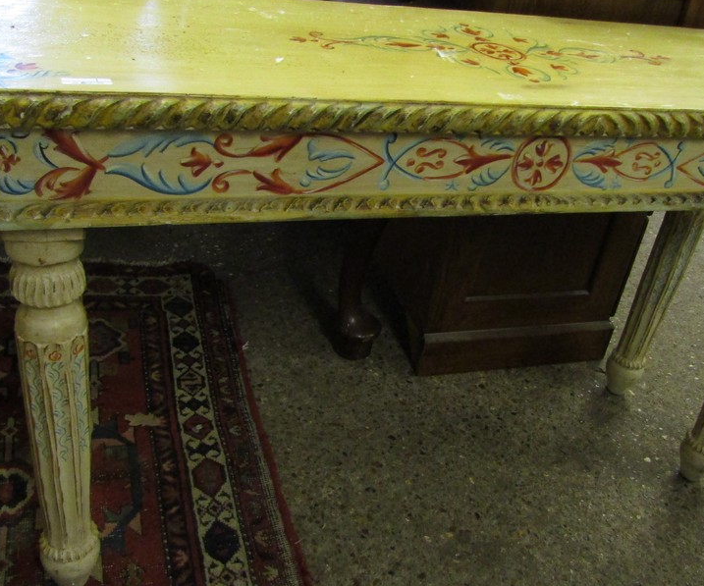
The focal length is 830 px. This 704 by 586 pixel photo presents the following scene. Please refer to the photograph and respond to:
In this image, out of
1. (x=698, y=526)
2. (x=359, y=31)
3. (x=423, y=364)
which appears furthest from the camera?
(x=423, y=364)

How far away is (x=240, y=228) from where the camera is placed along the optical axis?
2.21 m

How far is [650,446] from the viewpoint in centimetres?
164

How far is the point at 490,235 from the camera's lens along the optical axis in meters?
1.61

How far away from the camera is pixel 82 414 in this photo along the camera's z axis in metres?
1.05

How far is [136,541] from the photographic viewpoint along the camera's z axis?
4.28 ft

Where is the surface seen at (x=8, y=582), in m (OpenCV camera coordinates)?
(-0.49, 0.42, 1.22)

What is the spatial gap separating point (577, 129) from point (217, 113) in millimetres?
431

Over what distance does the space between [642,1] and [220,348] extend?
3.48ft

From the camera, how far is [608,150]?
1.03m

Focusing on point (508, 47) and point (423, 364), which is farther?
point (423, 364)

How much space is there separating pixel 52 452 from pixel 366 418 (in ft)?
2.28

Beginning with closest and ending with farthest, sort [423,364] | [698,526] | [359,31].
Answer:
[359,31], [698,526], [423,364]

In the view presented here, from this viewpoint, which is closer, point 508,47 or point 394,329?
point 508,47

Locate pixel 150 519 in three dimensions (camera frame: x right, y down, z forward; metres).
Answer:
(-0.32, 0.36, 1.34)

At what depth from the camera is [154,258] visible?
6.63 ft

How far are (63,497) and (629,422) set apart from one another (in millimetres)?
1120

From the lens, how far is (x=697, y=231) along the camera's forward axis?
1556 mm

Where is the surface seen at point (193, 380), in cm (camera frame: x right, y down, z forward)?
(-31, 17, 164)

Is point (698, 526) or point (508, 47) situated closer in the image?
point (508, 47)

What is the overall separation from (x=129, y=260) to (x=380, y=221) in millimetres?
715

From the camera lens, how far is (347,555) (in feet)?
4.38

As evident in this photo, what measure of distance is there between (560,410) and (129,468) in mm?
856
